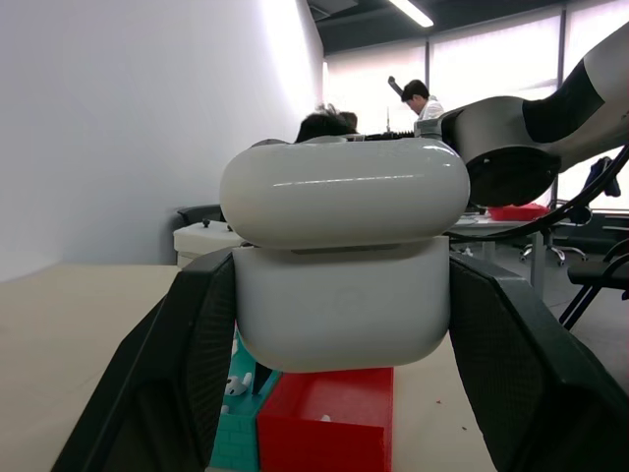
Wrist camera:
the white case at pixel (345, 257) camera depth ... 87 millimeters
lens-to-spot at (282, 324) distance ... 87 millimeters
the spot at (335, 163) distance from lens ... 79 millimeters
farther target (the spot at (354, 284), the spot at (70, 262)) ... the spot at (70, 262)
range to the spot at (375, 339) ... 86 millimeters
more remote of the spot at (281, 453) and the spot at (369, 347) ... the spot at (281, 453)
